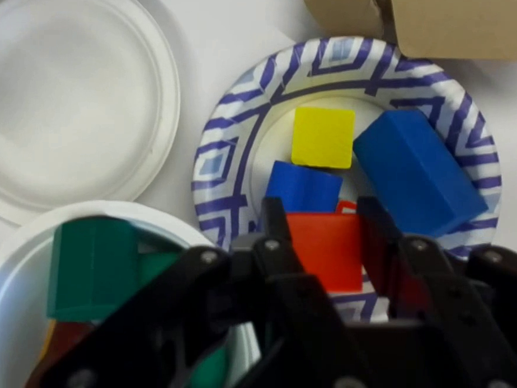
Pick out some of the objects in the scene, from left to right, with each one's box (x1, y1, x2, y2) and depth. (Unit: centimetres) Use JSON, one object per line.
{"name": "green block", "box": [47, 217, 138, 322], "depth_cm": 19.2}
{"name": "patterned paper plate", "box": [192, 37, 502, 319], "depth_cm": 23.7}
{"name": "blue block", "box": [265, 161, 342, 213], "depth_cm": 21.6}
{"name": "yellow cube", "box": [291, 107, 355, 169], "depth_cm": 21.9}
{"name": "blue block", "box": [353, 110, 488, 237], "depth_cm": 20.2}

